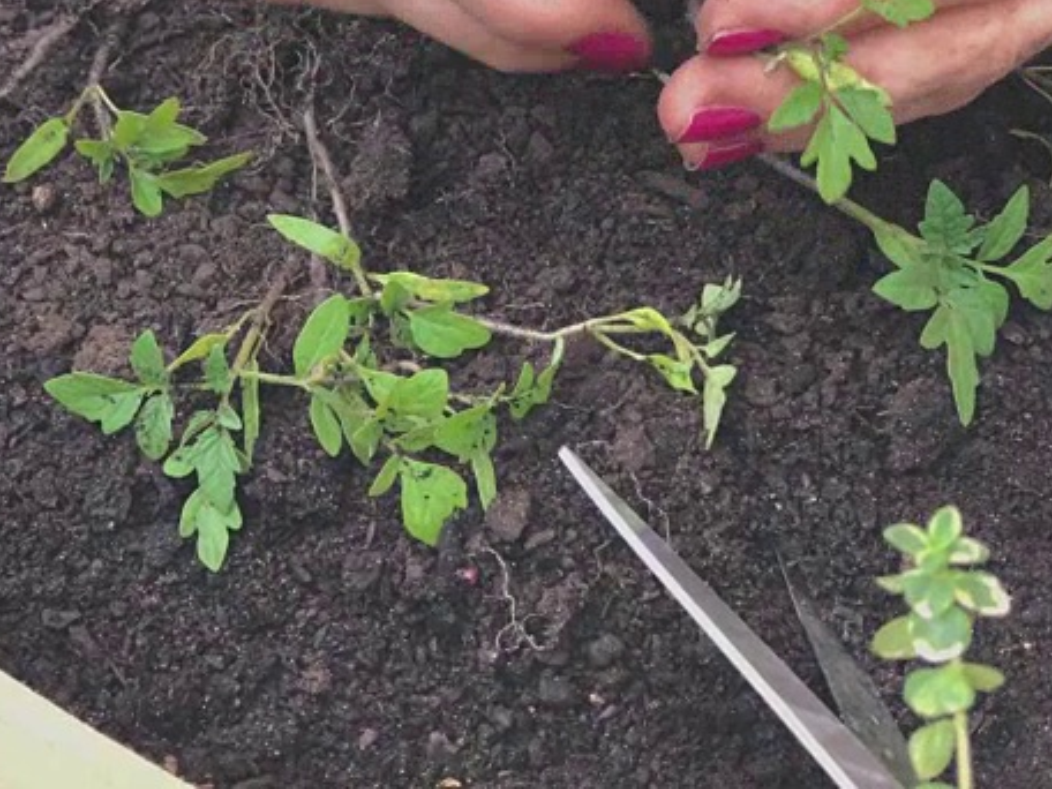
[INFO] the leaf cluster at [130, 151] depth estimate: 491 millimeters
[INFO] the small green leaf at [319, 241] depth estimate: 459 millimeters
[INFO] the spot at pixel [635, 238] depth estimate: 497 millimeters
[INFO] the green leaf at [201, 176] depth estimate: 497 millimeters
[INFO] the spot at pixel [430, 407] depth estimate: 453 millimeters
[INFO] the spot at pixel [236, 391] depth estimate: 490 millimeters
